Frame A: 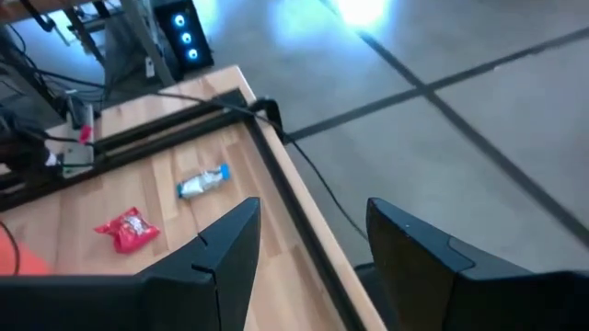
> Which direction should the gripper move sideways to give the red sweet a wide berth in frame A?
right
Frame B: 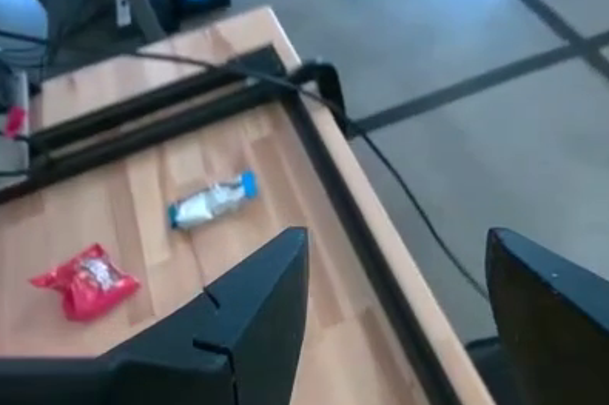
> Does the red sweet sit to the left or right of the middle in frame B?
left
